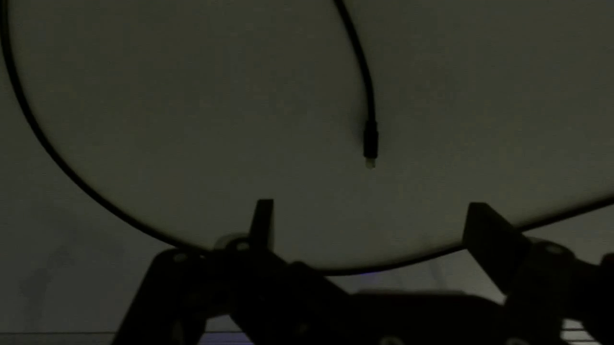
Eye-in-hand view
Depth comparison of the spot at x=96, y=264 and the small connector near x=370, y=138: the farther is the spot at x=96, y=264.
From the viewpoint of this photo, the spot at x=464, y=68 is 17.7 cm away.
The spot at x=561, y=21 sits 16.4 cm from the camera.
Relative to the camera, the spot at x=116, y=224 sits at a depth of 24.0 cm.
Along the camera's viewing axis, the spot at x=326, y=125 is 19.6 cm out.
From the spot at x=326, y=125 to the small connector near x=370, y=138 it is 2.5 cm.
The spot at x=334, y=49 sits 17.6 cm from the camera.
